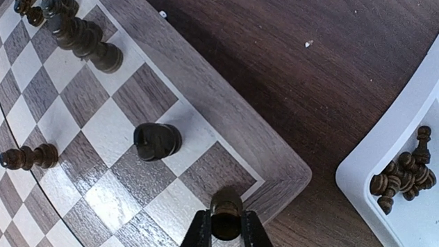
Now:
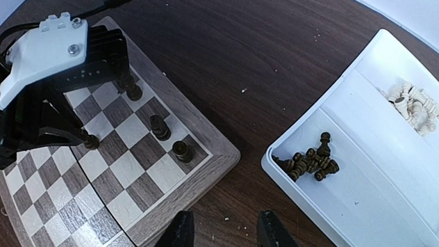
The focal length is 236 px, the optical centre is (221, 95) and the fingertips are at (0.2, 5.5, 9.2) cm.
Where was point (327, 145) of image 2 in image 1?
[426, 148]
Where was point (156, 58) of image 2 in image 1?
out of view
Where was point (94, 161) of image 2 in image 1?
[59, 186]
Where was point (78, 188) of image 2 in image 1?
[48, 223]
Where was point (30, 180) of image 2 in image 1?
out of view
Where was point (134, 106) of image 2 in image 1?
[110, 85]
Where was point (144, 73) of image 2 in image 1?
[126, 17]
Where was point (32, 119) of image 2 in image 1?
out of view
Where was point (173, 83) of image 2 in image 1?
[180, 34]
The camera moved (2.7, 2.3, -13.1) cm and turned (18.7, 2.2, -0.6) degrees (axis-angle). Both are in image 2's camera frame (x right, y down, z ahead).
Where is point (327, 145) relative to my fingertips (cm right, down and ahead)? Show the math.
In image 1: (426, 148)
Lens distortion: too large to triangulate
Depth ≈ 24.1 cm
Right of the camera ≈ 11.8 cm
Down from the camera ≈ 5.5 cm
Offset = (right, down, depth) − fingertips = (11.8, 5.5, 24.1) − (0.2, 5.5, 9.2) = (11.6, 0.0, 14.9) cm
Between the fingers? no
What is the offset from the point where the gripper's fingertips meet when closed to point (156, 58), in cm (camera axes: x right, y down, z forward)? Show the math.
In image 1: out of view, so can't triangulate
Depth ≈ 31.5 cm
Right of the camera ≈ -8.9 cm
Down from the camera ≈ -5.1 cm
Offset = (right, down, depth) − fingertips = (-8.9, -5.1, 31.5) − (0.2, 5.5, 9.2) = (-9.1, -10.6, 22.3) cm
Between the fingers? no
